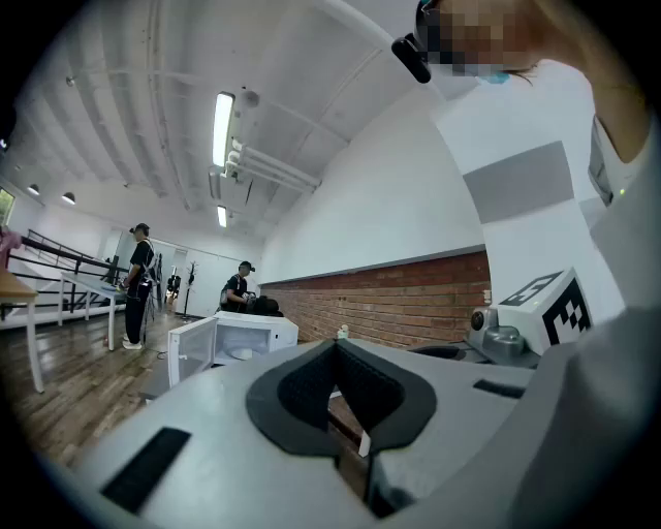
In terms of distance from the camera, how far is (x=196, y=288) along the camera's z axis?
3711 mm

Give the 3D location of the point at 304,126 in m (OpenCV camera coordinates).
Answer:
(-0.363, -1.805, 1.666)

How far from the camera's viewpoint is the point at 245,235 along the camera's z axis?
491.6 cm

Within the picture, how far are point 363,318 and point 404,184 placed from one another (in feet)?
3.37

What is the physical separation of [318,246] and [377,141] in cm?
127.3

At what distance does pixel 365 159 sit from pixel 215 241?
4971mm

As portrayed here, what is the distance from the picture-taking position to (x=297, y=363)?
73 mm

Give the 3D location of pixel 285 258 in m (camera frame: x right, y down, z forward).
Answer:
(-0.821, -0.065, 2.718)

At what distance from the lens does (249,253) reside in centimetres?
494.3

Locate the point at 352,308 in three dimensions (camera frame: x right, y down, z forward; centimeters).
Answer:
(17.9, 39.1, 128.4)

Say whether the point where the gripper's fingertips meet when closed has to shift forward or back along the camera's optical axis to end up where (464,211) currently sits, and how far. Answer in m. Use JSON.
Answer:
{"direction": "forward", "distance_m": 0.490}

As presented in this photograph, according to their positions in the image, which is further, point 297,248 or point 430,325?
point 297,248

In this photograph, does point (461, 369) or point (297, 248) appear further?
point (297, 248)

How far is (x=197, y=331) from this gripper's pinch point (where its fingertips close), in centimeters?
64.2

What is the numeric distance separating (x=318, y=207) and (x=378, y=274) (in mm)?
1333

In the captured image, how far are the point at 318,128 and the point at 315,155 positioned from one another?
51.9 cm

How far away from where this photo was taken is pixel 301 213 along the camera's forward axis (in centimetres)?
259.4

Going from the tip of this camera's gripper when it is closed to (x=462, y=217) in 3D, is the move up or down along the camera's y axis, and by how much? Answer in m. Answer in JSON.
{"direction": "up", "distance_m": 0.270}

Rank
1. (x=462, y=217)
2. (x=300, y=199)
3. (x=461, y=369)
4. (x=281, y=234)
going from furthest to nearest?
(x=281, y=234) > (x=300, y=199) > (x=462, y=217) > (x=461, y=369)

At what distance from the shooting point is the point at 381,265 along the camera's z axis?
3.305 ft

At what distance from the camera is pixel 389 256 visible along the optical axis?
93.2 cm

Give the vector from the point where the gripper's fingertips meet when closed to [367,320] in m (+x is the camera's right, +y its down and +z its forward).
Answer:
(0.261, 0.389, 1.013)

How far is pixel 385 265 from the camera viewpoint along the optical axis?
3.252 feet

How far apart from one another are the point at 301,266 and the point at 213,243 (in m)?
4.02

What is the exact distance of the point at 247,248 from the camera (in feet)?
16.14

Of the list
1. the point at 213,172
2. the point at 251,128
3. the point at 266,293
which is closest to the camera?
the point at 251,128

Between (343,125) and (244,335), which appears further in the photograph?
(343,125)
